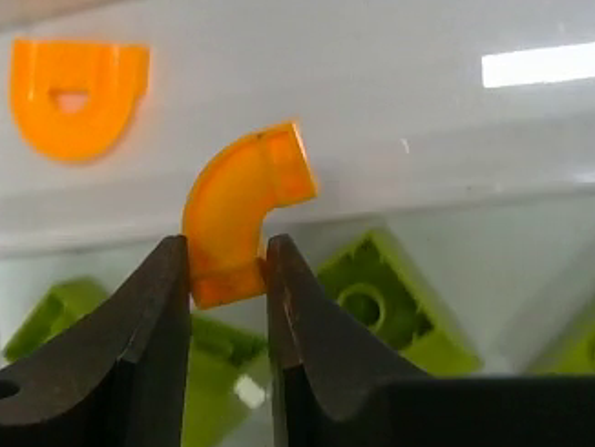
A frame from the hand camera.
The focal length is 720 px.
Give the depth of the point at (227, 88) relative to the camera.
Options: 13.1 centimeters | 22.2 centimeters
22.2 centimeters
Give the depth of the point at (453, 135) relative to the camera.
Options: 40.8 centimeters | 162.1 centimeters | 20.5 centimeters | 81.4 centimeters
20.5 centimeters
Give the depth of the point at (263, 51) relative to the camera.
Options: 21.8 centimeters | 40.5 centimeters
21.8 centimeters
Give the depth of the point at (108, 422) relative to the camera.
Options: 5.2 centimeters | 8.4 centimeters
8.4 centimeters
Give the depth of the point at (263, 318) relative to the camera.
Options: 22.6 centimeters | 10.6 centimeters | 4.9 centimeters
22.6 centimeters
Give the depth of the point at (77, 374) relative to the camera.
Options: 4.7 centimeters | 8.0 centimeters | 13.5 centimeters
8.0 centimeters
